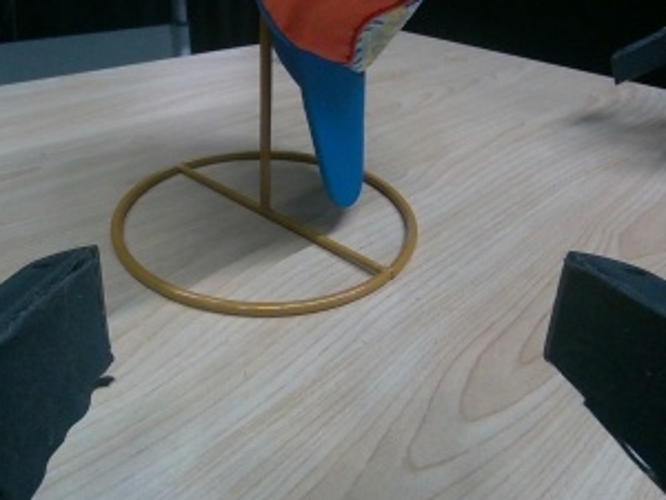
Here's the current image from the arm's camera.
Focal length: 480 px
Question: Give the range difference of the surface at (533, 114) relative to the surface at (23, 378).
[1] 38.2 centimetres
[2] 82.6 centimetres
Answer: 1

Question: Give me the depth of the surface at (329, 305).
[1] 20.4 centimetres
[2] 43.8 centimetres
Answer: 1

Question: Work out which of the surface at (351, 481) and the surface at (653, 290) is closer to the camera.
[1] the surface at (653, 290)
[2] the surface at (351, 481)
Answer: 1

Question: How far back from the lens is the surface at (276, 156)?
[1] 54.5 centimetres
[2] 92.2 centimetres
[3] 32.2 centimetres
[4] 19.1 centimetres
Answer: 3

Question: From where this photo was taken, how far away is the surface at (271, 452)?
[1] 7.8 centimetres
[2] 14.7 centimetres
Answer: 2

